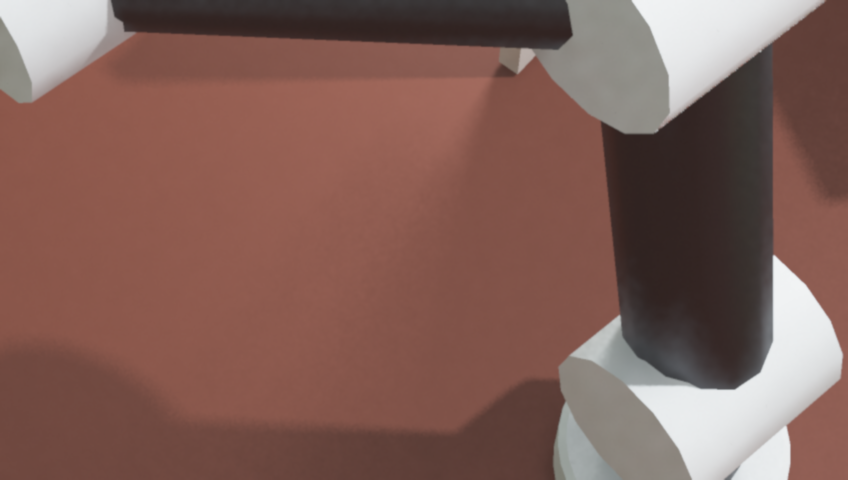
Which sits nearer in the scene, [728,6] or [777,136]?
[728,6]

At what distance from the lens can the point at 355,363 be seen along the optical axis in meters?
1.09

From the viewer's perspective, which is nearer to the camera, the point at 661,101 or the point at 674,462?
the point at 661,101

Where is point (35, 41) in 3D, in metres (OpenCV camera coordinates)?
(-0.148, -0.075, 0.767)

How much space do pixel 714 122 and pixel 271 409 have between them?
38.1 cm

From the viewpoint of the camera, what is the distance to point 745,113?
785 mm

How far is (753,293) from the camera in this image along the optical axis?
2.873 feet

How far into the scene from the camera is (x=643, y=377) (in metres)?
0.91

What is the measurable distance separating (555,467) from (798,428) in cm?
13.6

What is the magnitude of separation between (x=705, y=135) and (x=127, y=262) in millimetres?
434

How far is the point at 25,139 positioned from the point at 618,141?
1.517 ft

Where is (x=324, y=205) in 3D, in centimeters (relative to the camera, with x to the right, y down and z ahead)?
(-5.6, -1.9, 113.8)

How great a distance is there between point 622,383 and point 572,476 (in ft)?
0.42

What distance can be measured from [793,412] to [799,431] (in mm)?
136

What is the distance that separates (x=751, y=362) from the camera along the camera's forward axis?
91.3 cm

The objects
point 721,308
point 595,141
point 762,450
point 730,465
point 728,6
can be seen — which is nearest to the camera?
point 728,6

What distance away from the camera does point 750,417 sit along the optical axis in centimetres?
92.6

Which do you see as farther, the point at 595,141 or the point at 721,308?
the point at 595,141

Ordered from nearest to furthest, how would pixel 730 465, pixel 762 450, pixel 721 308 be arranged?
1. pixel 721 308
2. pixel 730 465
3. pixel 762 450

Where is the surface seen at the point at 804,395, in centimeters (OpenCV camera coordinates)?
(17.8, 7.3, 94.7)

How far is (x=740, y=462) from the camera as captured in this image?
0.94m

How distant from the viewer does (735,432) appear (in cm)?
92.3

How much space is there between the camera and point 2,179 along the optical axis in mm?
1140
